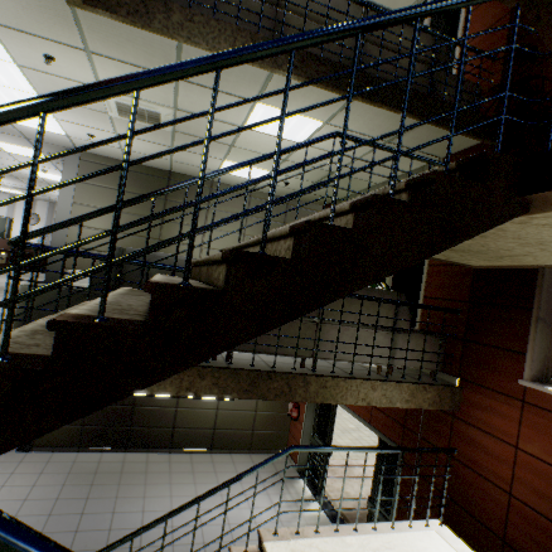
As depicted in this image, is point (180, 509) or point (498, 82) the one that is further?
point (498, 82)

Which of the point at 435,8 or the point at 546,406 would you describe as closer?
the point at 435,8

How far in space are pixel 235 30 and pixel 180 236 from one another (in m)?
3.47

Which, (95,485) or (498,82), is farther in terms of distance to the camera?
(95,485)

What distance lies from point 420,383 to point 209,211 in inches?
275

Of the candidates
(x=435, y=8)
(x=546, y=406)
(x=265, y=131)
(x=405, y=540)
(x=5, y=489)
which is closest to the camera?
(x=435, y=8)

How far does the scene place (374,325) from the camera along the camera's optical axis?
4.97 meters

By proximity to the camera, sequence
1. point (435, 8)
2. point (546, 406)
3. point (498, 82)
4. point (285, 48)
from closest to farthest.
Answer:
1. point (285, 48)
2. point (435, 8)
3. point (546, 406)
4. point (498, 82)

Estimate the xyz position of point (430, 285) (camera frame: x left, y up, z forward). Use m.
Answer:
(-2.36, -0.15, 5.97)

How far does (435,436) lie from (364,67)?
504cm

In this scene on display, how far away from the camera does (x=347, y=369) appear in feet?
16.9

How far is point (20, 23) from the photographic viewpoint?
4533 millimetres

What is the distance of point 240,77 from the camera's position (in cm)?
481

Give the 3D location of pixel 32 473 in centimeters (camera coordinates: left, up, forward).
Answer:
(485, -396, 837)

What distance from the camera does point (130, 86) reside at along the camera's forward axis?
5.17 ft

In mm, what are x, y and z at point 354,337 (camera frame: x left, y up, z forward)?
(-1001, -768, 4986)

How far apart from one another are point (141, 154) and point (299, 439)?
763cm

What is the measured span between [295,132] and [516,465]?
5204mm

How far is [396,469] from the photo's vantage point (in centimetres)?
649

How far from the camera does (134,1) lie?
156 inches

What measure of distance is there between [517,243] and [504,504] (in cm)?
297

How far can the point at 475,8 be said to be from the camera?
19.6ft

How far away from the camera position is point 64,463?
8.93 metres
